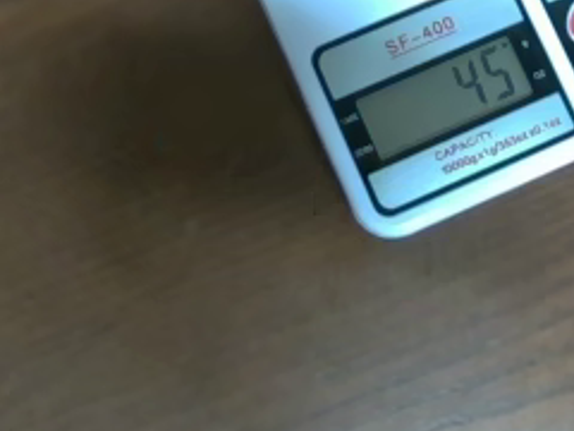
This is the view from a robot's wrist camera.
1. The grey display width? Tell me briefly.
About 19 mm, judging by the image.
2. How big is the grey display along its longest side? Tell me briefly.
I'd put the grey display at 51 mm.
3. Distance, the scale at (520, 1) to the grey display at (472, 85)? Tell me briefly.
roughly 31 mm
